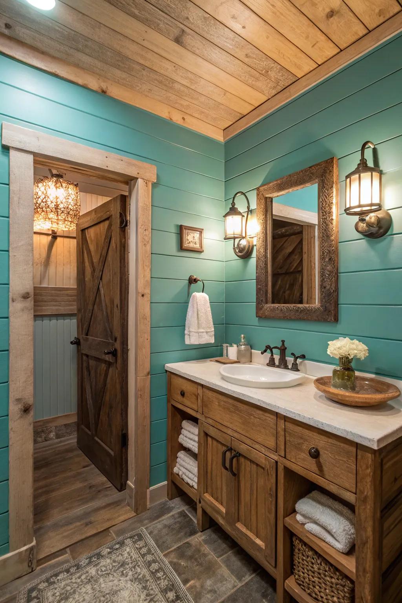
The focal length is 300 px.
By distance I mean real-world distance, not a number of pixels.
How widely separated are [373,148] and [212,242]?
1185mm

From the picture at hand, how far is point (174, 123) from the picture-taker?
6.98 ft

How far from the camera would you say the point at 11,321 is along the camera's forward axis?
1.52 meters

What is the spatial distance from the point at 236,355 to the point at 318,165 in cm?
129

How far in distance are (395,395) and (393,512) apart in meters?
0.42

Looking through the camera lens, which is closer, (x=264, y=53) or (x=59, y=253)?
(x=264, y=53)

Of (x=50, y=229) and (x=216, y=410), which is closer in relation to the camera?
(x=216, y=410)

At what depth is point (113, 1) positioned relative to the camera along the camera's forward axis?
1336 mm

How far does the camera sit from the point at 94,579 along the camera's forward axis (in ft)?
4.78

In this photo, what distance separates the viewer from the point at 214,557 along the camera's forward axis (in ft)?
5.18

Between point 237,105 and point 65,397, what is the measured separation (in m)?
2.99

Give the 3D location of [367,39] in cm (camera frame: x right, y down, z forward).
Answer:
(82, -130, 150)

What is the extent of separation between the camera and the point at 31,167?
1.57m

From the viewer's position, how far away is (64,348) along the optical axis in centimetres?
304

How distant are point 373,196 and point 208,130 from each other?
1.44 metres

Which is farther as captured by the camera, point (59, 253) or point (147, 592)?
point (59, 253)

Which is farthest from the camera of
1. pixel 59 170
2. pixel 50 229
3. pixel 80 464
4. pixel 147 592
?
pixel 50 229

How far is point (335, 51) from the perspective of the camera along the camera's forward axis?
161 cm

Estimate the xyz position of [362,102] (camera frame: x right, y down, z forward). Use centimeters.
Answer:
(82, -101, 153)

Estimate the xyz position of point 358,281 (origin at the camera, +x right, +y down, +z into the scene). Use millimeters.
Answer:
(805, -101, 1542)

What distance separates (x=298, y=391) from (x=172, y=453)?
1061 millimetres

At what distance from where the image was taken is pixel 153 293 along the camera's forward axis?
2025mm

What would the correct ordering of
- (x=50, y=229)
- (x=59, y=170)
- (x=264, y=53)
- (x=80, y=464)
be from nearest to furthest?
(x=264, y=53) → (x=59, y=170) → (x=80, y=464) → (x=50, y=229)
